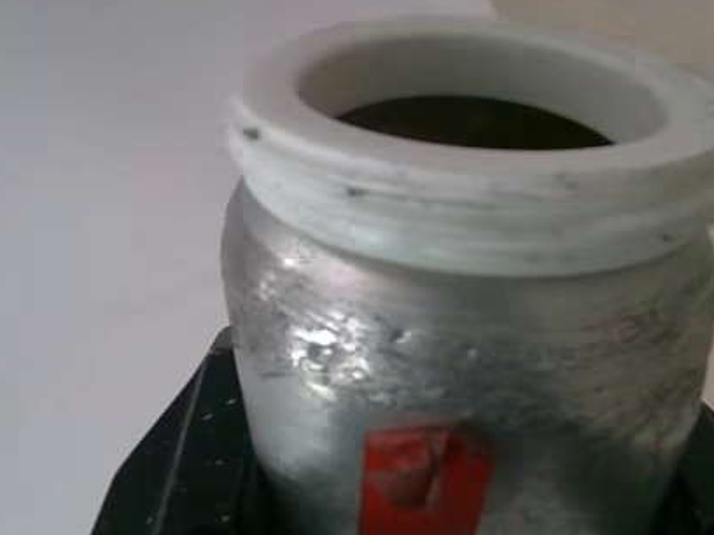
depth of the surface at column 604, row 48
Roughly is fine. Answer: approximately 6 centimeters
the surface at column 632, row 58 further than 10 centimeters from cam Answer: no
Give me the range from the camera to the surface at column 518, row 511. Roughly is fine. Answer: approximately 6 centimeters
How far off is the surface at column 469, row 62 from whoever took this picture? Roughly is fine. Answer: approximately 7 centimeters
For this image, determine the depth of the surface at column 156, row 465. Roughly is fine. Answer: approximately 6 centimeters
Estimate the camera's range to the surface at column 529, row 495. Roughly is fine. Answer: approximately 6 centimeters
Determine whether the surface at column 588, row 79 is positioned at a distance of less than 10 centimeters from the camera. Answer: yes
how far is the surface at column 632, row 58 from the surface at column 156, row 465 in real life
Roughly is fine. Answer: approximately 6 centimeters
